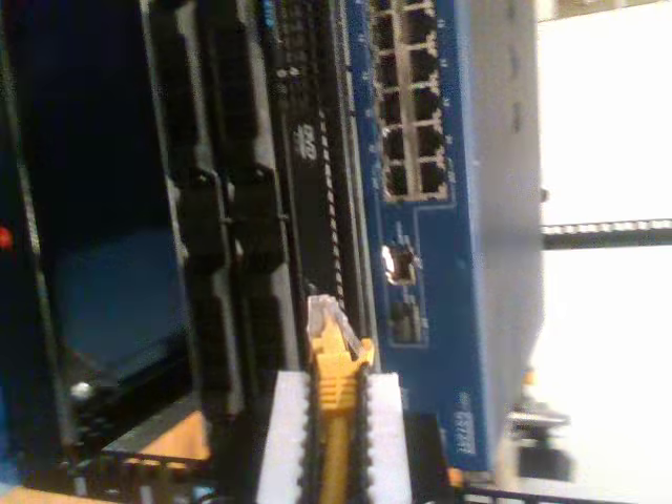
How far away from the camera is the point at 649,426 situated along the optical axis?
7.589 feet

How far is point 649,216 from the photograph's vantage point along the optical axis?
0.894 m

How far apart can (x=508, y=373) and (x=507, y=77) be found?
5.80 inches

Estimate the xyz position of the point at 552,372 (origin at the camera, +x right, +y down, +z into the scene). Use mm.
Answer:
(795, 466, 2447)

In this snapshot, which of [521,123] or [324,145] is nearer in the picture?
[324,145]

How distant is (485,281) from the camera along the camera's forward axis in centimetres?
26.3

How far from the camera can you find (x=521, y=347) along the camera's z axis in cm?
34.3

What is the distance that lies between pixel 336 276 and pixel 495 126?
10.3 cm

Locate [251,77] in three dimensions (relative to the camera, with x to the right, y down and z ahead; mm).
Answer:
(-37, -69, 256)

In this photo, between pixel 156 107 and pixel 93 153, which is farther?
pixel 93 153

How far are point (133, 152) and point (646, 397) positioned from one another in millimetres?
2347

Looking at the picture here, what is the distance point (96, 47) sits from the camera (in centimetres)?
37.8

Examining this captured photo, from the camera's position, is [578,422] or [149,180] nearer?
[149,180]

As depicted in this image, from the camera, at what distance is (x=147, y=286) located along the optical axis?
428mm

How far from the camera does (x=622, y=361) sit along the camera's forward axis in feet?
7.708

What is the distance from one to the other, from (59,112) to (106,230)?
0.075 metres

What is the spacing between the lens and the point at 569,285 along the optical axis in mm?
2397

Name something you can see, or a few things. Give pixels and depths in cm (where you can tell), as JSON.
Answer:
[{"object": "blue switch", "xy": [462, 210], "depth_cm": 24.9}, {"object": "cable", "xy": [336, 415]}]
